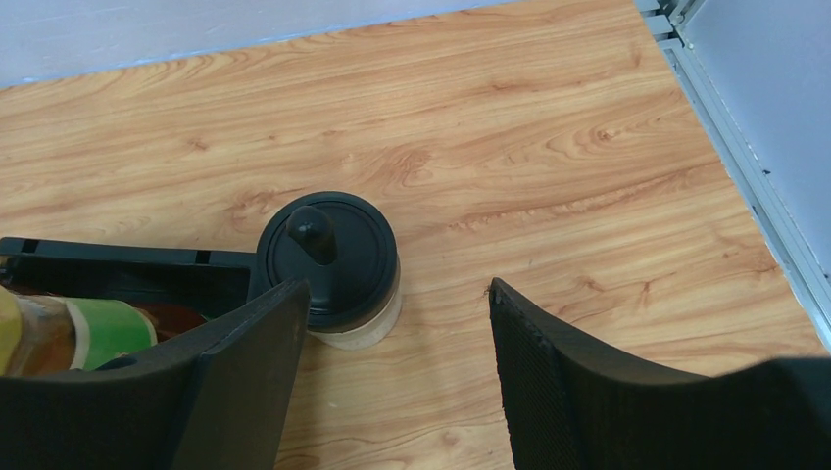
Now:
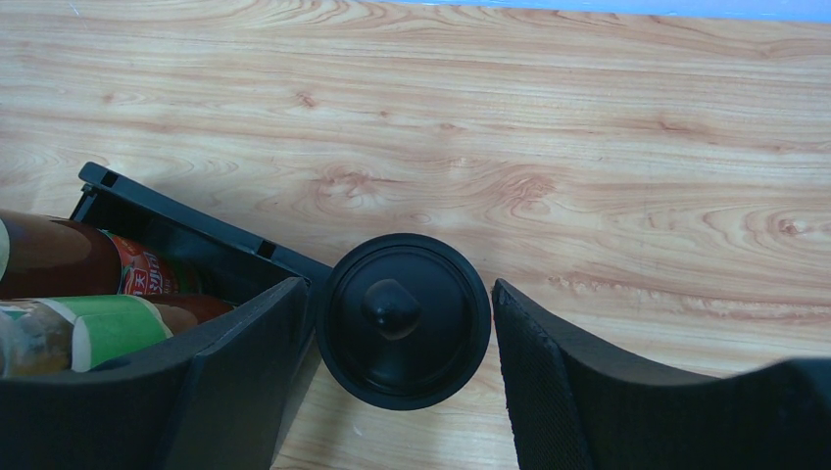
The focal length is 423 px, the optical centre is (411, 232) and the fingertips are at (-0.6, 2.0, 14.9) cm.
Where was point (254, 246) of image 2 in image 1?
[190, 259]
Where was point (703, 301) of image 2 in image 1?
[566, 205]
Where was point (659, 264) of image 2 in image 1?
[528, 189]
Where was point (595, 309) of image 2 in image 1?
[491, 238]
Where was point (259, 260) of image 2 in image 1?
[199, 269]
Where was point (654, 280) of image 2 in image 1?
[527, 201]
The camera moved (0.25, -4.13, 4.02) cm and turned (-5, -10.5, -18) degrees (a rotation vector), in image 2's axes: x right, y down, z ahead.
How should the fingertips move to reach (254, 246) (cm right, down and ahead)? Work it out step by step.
Match in image 1: (190, 259)
Lens distortion: small
Corrected for the turn = (190, 259) rotated by (5, 10.5, 18) degrees = (287, 169)
Parallax in y = 169 - 246 = -77 px
Pixels from centre = 169 - 232 = -63 px
Depth = (focal length * move down - pixels from centre * move ahead) / parallax = (423 * (-4.13) - (-63) * 4.02) / (-77) = (-1746.99 - (-253.26)) / (-77) = -1493.73 / (-77) = 19.4 cm
Right of the camera = (x - centre x) * depth / focal length = (254 - 411) * 19.4 / 423 = -7.2 cm
Down from the camera = (y - centre y) * depth / focal length = (246 - 232) * 19.4 / 423 = 0.6 cm
From the fingertips = (right, down, depth) - fingertips = (-7.2, 0.6, 19.4) - (-0.6, 2.0, 14.9) = (-6.6, -1.4, 4.5) cm
Is that point where the fingertips would close? no
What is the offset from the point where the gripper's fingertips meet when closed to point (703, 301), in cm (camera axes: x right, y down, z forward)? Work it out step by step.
Match in image 1: (566, 205)
Lens distortion: small
Corrected for the turn = (566, 205) rotated by (5, 10.5, 18) degrees = (668, 231)
Parallax in y = 231 - 301 = -70 px
Pixels from centre = 231 - 232 = -1 px
Depth = (focal length * move down - pixels from centre * move ahead) / parallax = (423 * (-4.13) - (-1) * 4.02) / (-70) = (-1746.99 - (-4.02)) / (-70) = -1742.97 / (-70) = 24.9 cm
Right of the camera ≈ 17.4 cm
Down from the camera ≈ 4.1 cm
From the fingertips = (right, down, depth) - fingertips = (17.4, 4.1, 24.9) - (-0.6, 2.0, 14.9) = (18.0, 2.1, 10.0) cm
Is that point where the fingertips would close? no
